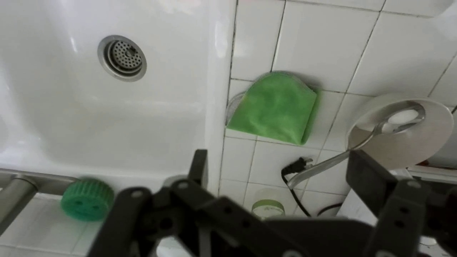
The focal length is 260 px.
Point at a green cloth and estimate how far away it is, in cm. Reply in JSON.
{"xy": [275, 111], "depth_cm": 38.2}
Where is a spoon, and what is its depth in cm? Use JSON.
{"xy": [402, 115], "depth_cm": 35.2}
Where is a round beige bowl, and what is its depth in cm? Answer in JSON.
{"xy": [398, 150], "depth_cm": 37.6}
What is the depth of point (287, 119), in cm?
37.6
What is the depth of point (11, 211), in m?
0.51
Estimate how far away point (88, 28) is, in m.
0.54
